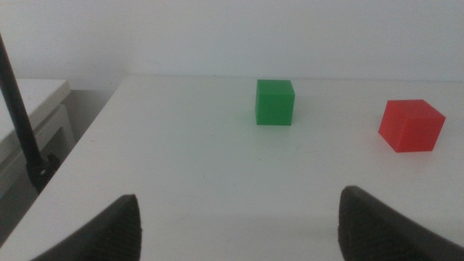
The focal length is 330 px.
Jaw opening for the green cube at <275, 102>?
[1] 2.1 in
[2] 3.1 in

1

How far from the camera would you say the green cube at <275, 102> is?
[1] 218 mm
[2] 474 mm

2

